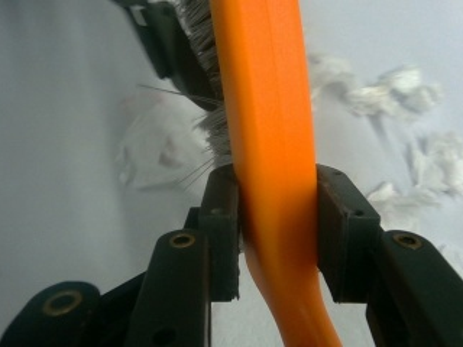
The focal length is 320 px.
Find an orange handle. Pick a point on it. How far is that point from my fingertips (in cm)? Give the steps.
Where the fingertips would meet: at (271, 191), depth ~ 11.2 cm
Orange handle: at (256, 25), depth ~ 7.7 cm
Forward = object depth - fingertip depth = 7.7 - 11.2 = -3.5 cm
Right of the fingertips ~ -0.6 cm
Down from the fingertips ~ -4.3 cm
Distance = sqrt(forward**2 + right**2 + down**2) = sqrt((-3.5)**2 + (-0.6)**2 + (-4.3)**2) = 5.6 cm
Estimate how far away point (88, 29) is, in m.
0.215
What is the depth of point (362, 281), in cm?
7.6
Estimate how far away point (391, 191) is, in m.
0.232
